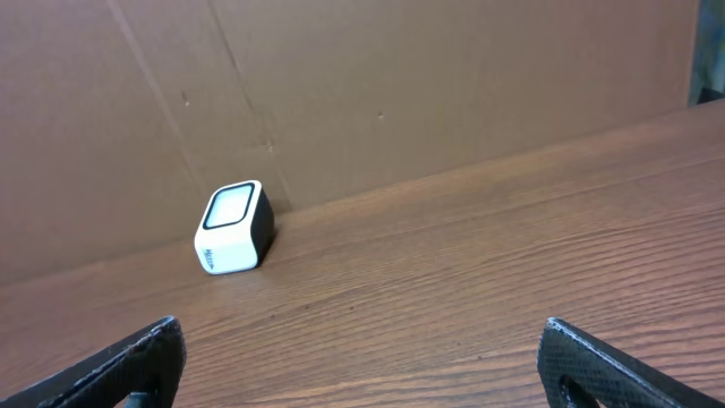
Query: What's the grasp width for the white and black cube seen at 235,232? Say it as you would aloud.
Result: eleven centimetres
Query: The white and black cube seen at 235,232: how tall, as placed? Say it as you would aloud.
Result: nine centimetres
